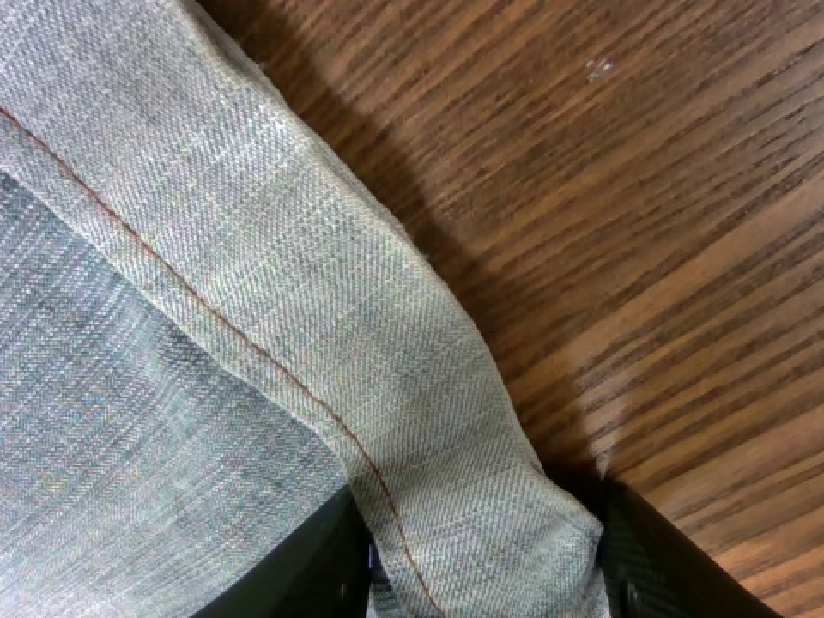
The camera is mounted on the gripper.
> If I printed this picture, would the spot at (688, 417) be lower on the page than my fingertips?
No.
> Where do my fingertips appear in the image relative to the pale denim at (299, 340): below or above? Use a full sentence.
The fingertips appear below the pale denim at (299, 340) in the image.
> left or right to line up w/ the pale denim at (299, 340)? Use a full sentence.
Measured against the claw, the pale denim at (299, 340) lies left.
